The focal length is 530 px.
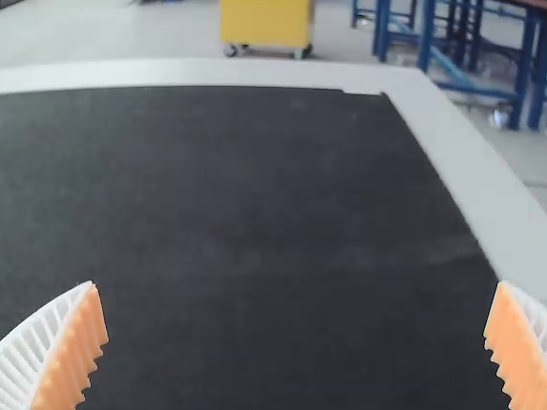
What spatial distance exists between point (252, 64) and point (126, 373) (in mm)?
791

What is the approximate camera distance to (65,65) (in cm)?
99.9

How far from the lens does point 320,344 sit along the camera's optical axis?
364 millimetres

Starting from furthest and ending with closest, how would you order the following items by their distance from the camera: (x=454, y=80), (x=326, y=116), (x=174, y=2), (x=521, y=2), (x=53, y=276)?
(x=174, y=2)
(x=454, y=80)
(x=521, y=2)
(x=326, y=116)
(x=53, y=276)

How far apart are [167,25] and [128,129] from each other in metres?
4.103

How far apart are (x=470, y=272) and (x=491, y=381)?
0.445 feet

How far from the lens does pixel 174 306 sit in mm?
393

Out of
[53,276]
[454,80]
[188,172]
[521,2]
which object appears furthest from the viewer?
[454,80]

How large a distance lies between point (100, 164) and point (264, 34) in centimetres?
307.3

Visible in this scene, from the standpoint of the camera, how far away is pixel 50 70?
97.4cm

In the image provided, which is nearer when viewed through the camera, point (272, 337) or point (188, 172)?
point (272, 337)

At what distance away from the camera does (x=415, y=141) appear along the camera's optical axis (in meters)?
0.704

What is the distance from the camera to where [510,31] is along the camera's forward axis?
466.6 cm

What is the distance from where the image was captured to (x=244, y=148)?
654 mm

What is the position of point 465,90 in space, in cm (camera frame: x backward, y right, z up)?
(-288.1, 113.2, 69.1)

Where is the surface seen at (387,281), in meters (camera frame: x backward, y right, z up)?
(-0.431, 0.095, -0.064)

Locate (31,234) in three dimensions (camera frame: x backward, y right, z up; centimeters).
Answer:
(-46.5, -23.8, -2.7)

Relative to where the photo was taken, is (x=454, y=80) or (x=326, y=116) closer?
(x=326, y=116)

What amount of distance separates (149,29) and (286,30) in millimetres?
1522

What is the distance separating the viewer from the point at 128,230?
0.482m

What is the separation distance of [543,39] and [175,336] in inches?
124.20

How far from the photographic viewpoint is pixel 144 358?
0.343 meters
